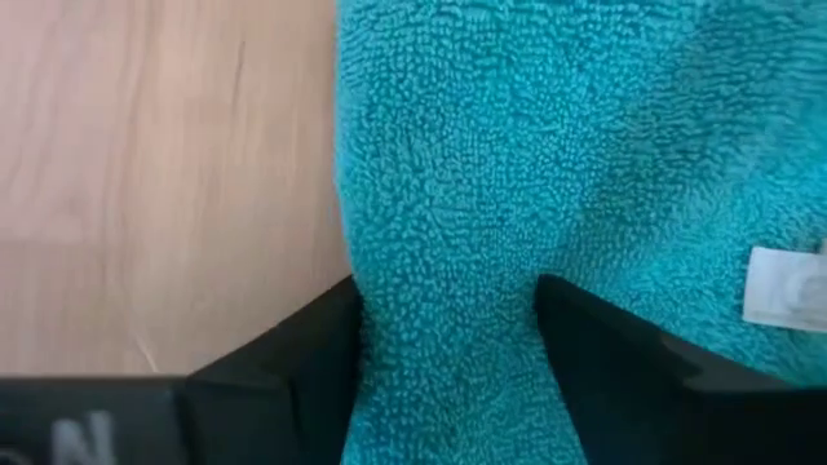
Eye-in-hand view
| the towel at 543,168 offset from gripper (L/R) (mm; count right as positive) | 20 |
